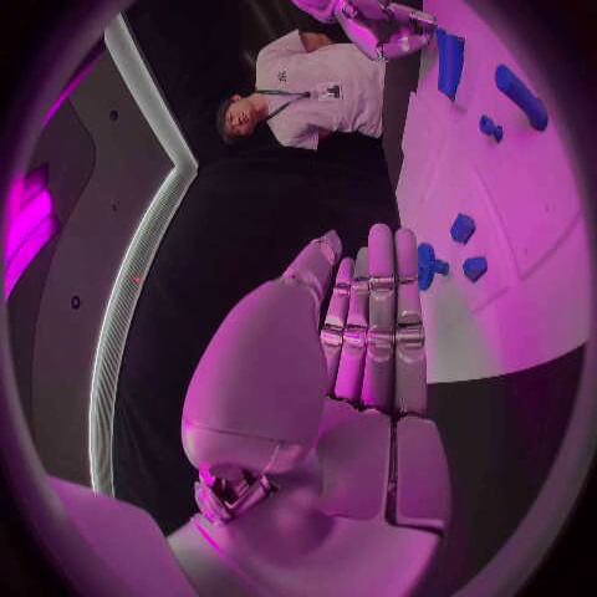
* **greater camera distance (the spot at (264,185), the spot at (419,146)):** The spot at (264,185).
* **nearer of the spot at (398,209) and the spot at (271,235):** The spot at (398,209).
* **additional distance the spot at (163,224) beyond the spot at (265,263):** 506 mm.
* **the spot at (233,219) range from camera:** 1052 mm.
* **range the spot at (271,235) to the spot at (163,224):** 1372 mm.
